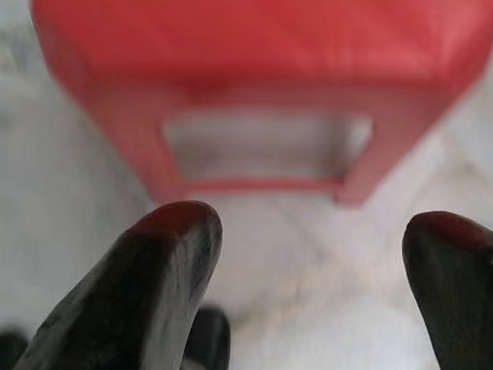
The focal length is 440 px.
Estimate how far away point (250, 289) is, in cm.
64.1
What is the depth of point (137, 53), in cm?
23.0
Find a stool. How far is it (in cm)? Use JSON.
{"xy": [158, 31], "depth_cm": 23.2}
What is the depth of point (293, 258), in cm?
64.8
